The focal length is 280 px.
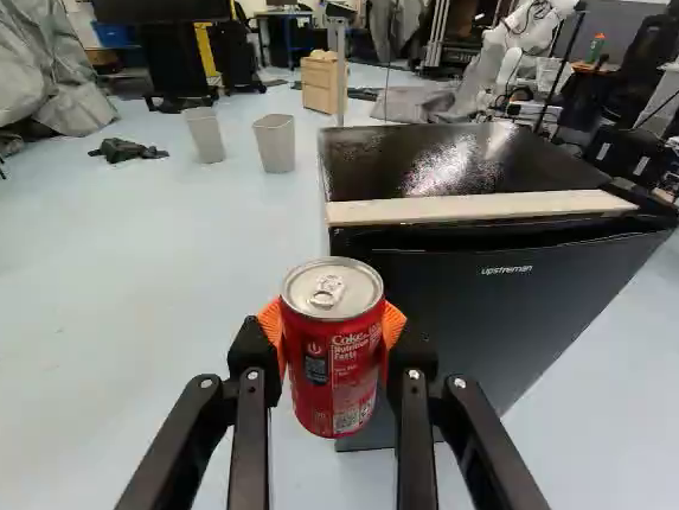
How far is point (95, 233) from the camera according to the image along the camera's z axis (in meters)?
1.65

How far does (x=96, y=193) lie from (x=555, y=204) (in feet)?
8.68

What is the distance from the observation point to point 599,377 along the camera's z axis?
101.1 centimetres

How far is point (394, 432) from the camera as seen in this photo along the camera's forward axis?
763 mm

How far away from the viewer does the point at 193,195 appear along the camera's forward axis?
2.00m

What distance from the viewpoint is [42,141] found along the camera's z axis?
2.87 m

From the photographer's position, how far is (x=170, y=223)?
1.73 meters

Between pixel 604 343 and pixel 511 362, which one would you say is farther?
pixel 604 343

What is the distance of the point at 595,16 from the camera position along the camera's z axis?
7.975ft

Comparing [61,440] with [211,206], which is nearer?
[61,440]

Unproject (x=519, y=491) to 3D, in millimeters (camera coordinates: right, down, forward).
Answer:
(54, 71, 83)

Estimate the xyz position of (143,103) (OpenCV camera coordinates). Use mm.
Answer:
(-2820, -2182, 4031)

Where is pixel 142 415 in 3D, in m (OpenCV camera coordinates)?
(-0.629, 0.513, 0.882)

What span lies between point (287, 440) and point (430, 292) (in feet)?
2.39

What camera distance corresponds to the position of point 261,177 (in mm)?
2225

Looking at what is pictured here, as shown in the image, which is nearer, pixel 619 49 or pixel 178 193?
pixel 178 193

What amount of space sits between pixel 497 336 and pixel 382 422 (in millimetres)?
400

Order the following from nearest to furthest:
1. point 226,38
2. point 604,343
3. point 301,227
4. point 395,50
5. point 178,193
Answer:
point 604,343 → point 301,227 → point 178,193 → point 226,38 → point 395,50

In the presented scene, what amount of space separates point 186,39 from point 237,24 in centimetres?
104.5

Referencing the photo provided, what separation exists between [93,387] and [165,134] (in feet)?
9.46

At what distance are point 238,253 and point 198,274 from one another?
0.747 ft

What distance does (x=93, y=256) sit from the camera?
1.48 meters

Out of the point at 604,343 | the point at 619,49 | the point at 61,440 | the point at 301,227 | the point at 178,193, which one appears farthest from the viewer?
the point at 619,49
